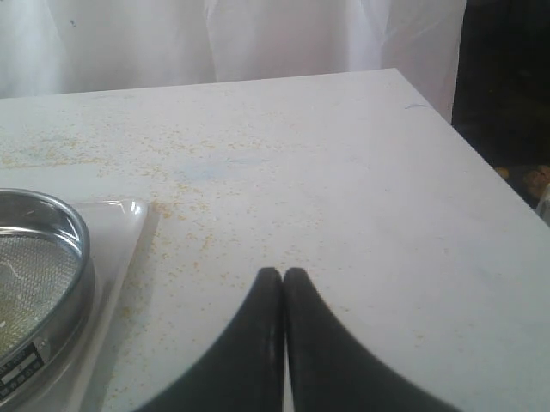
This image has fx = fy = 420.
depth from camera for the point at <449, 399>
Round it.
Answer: 26 cm
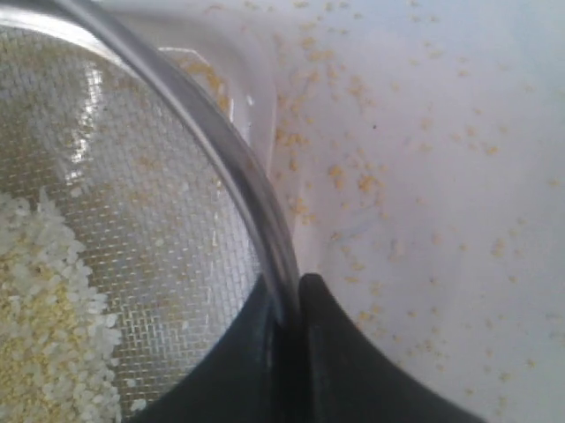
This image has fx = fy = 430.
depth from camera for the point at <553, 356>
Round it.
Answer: 14 cm
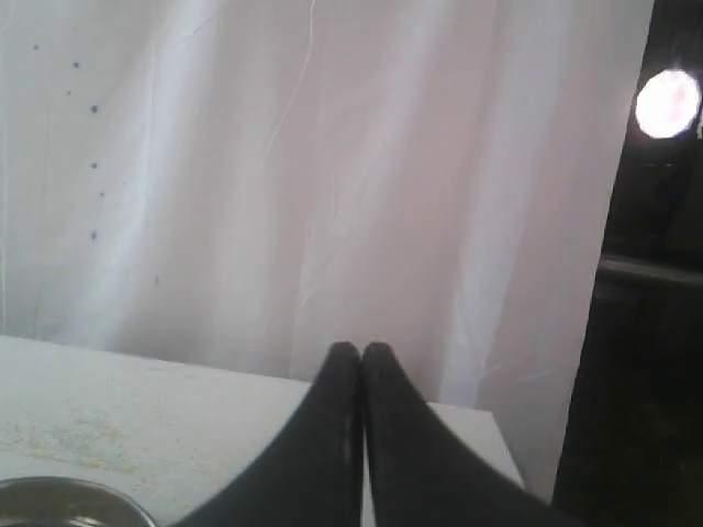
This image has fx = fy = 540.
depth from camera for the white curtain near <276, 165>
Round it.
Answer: 78 cm
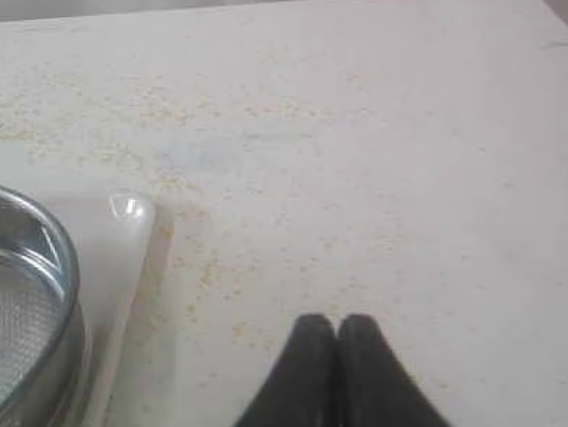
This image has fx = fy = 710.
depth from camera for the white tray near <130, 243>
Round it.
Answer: 41 cm
